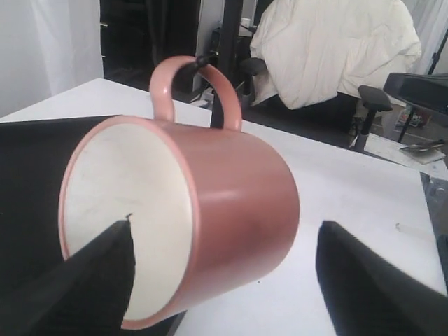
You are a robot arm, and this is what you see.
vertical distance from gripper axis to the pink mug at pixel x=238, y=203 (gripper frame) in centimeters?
0.6 centimeters up
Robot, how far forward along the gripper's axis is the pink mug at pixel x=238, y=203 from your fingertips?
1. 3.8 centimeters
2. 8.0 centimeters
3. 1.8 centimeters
3
